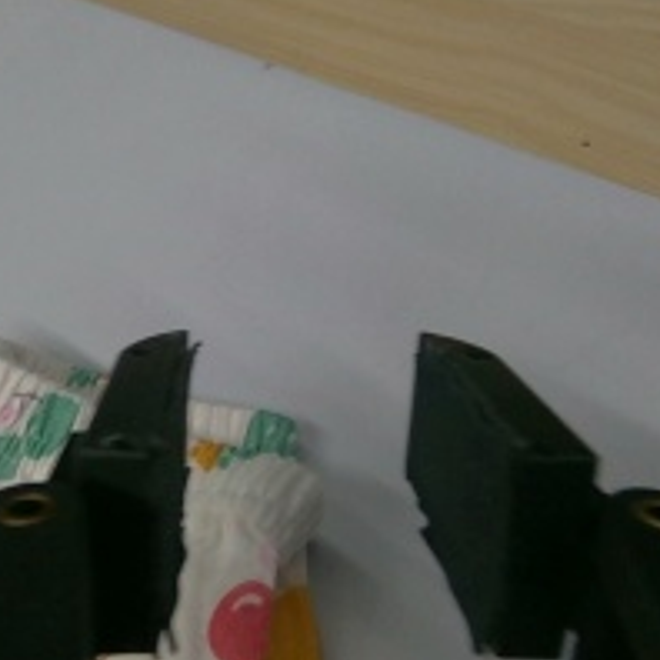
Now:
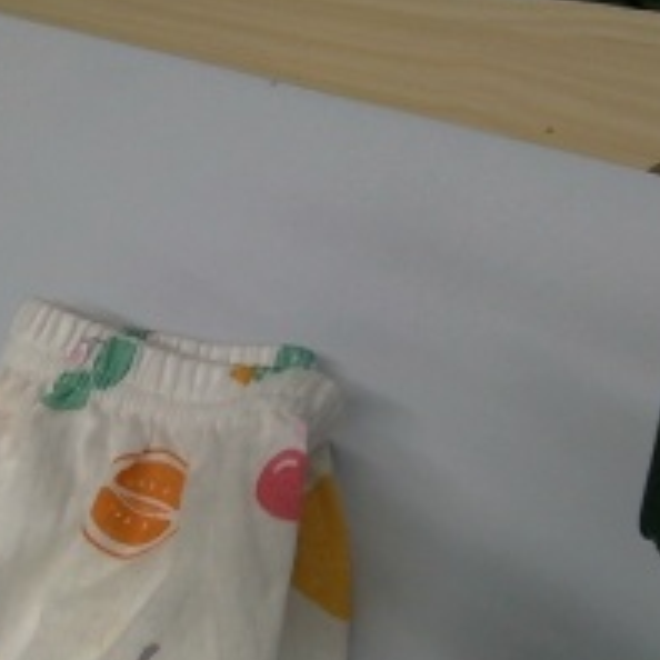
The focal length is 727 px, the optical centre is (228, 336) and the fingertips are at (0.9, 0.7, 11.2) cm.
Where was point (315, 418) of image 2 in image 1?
[287, 531]
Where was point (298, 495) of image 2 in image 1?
[260, 639]
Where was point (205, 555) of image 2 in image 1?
out of view
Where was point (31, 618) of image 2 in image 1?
out of view
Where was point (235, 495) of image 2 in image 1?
[182, 634]
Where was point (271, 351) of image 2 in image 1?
[243, 419]
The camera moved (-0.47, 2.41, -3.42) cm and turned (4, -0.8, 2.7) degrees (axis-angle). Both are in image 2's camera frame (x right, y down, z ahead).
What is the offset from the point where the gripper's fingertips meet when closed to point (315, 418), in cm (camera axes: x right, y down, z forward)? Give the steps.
In image 1: (287, 531)
Lens distortion: small
Corrected for the turn = (287, 531) rotated by (-4, 0.8, -2.7) degrees = (309, 583)
Disparity in y = 583 − 418 = 165 px
Pixels from centre = 583 − 336 = 247 px
Depth = (focal length × move down − pixels from centre × move ahead) / disparity = (727 × 2.41 − 247 × (-3.42)) / 165 = (1752.07 − (-844.74)) / 165 = 2596.81 / 165 = 15.7 cm
Right of the camera = (x − centre x) × depth / focal length = (315 − 228) × 15.7 / 727 = 1.9 cm
Down from the camera = (y − centre y) × depth / focal length = (418 − 336) × 15.7 / 727 = 1.8 cm
Offset = (right, down, depth) − fingertips = (1.9, 1.8, 15.7) − (0.9, 0.7, 11.2) = (1.0, 1.1, 4.5) cm
Is that point where the fingertips would close? no
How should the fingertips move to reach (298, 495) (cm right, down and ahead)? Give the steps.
In image 1: (260, 639)
Lens distortion: small
Corrected for the turn = (260, 639) rotated by (-4, 0.8, -2.7) degrees = (287, 699)
Disparity in y = 699 − 495 = 204 px
Pixels from centre = 699 − 336 = 363 px
Depth = (focal length × move down − pixels from centre × move ahead) / disparity = (727 × 2.41 − 363 × (-3.42)) / 204 = (1752.07 − (-1241.46)) / 204 = 2993.53 / 204 = 14.7 cm
Right of the camera = (x − centre x) × depth / focal length = (298 − 228) × 14.7 / 727 = 1.4 cm
Down from the camera = (y − centre y) × depth / focal length = (495 − 336) × 14.7 / 727 = 3.2 cm
Offset = (right, down, depth) − fingertips = (1.4, 3.2, 14.7) − (0.9, 0.7, 11.2) = (0.5, 2.5, 3.5) cm
Is that point where the fingertips would close? no
